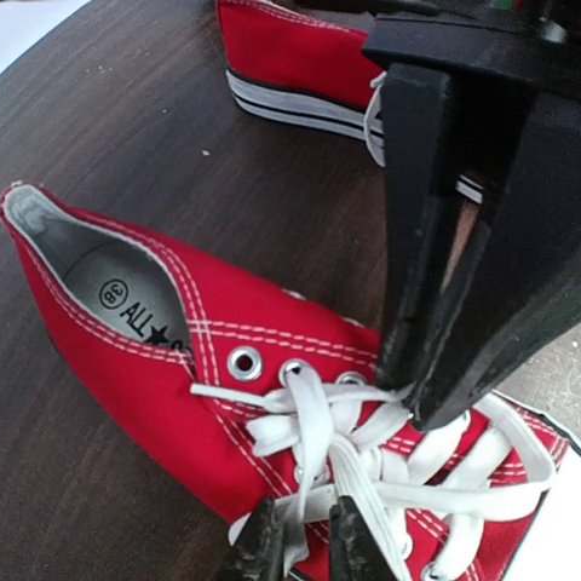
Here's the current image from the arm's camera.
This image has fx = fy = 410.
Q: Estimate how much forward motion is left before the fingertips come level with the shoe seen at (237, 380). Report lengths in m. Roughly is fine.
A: 0.03 meters
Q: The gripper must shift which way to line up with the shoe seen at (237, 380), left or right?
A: left
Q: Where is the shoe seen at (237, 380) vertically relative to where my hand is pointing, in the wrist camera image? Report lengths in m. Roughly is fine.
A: 0.02 meters up
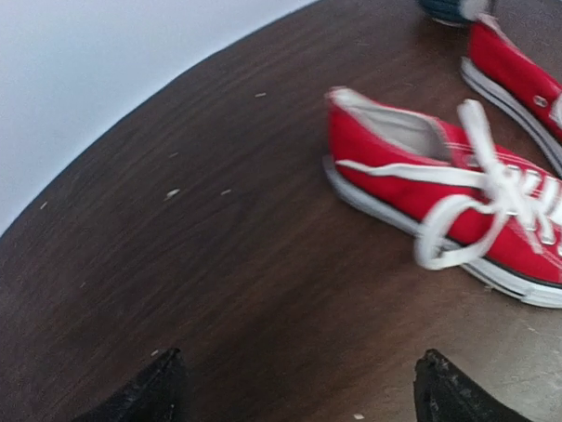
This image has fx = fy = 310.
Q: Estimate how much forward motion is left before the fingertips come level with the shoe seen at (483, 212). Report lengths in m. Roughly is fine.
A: 0.08 meters
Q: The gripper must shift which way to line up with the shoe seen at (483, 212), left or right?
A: right
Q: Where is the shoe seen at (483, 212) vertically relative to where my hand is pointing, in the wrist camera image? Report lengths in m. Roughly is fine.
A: 0.02 meters up
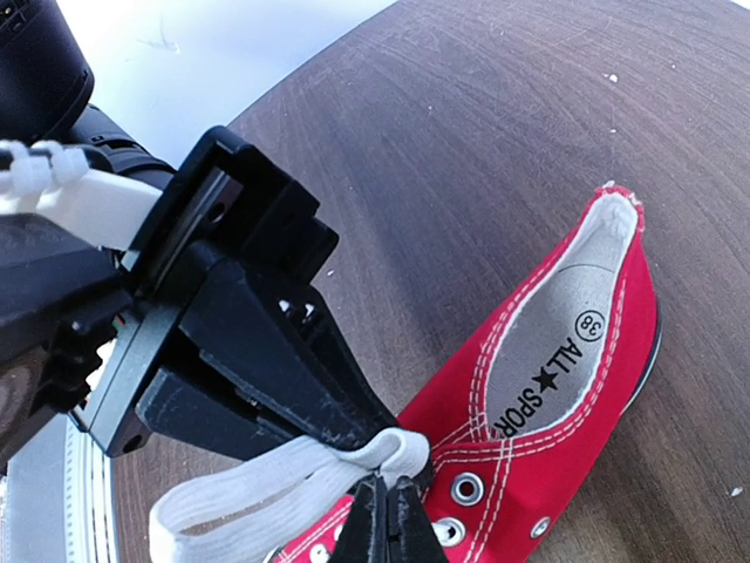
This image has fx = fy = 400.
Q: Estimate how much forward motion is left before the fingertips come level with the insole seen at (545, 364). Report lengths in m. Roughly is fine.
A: 0.04 meters
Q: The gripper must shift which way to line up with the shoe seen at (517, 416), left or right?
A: right
